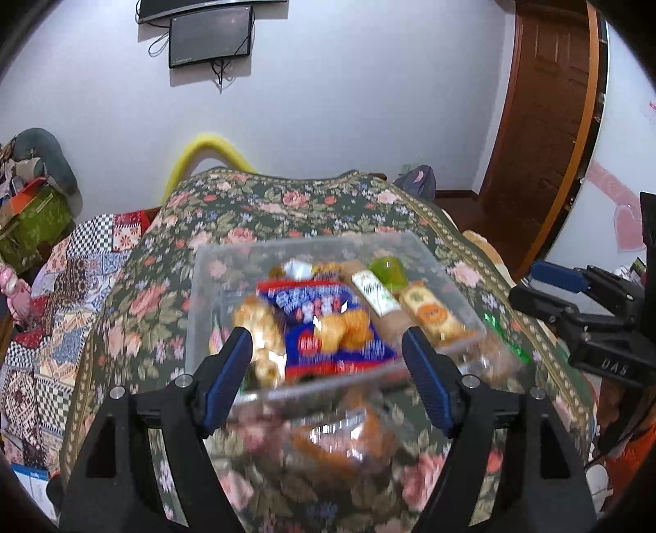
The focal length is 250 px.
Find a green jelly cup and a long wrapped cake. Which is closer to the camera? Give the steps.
Green jelly cup: pixel (388, 272), depth ≈ 27.6 cm
Long wrapped cake: pixel (375, 293), depth ≈ 23.3 cm
Depths: 23.3 < 27.6
Closer: long wrapped cake
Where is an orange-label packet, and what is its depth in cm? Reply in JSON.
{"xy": [431, 316], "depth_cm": 22.4}
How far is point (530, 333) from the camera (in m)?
0.27
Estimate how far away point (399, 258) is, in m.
0.31
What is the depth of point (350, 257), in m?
0.29
